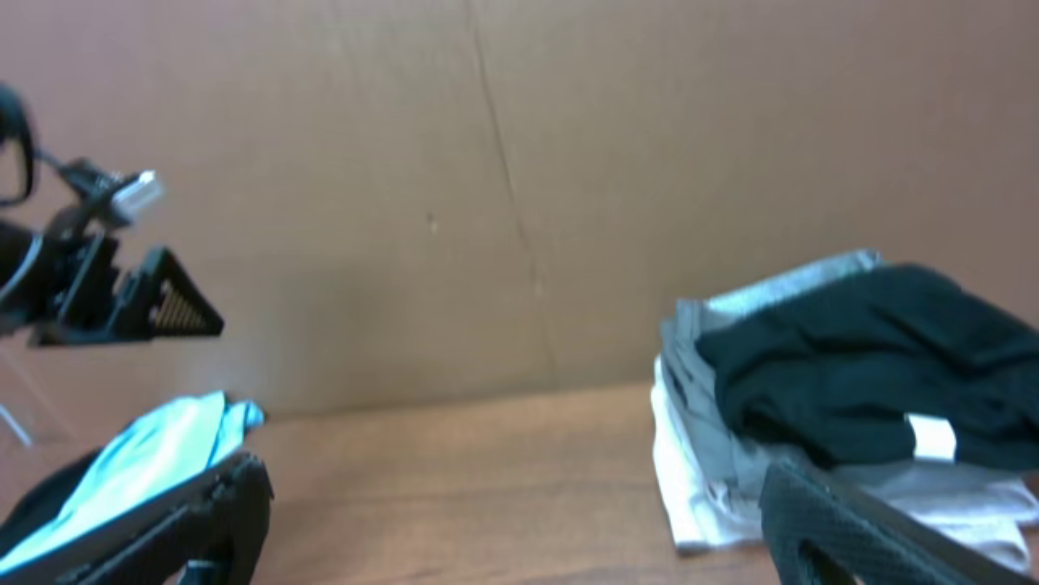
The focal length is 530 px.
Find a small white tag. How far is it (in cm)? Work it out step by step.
Location: (932, 429)
Edge pixels: (931, 416), (931, 459)
Apparent size = 459 - 416 = 43 px
True size ≈ 3.1 cm
Distance from the camera = focal length × true size / apparent size = 530 × 3.1 / 43 = 38.2 cm
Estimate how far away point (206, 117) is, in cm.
58.8
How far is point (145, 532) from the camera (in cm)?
6.4
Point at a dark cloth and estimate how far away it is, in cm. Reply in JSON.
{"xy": [888, 346], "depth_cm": 45.8}
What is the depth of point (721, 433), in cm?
43.8
